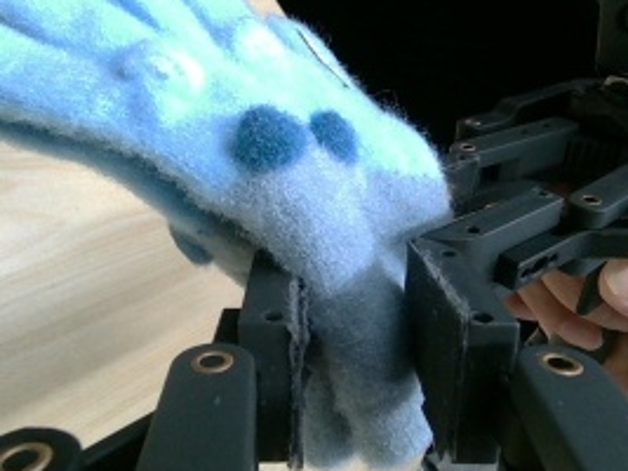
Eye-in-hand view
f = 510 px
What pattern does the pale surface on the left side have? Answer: It has a light wood-grain pattern.
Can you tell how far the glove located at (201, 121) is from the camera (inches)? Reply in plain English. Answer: I'd say 3.3 in.
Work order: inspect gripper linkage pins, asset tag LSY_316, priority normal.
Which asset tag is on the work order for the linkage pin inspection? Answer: The asset tag is LSY_316.
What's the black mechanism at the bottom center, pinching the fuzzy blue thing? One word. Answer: Gripper
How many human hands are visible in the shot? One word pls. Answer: One
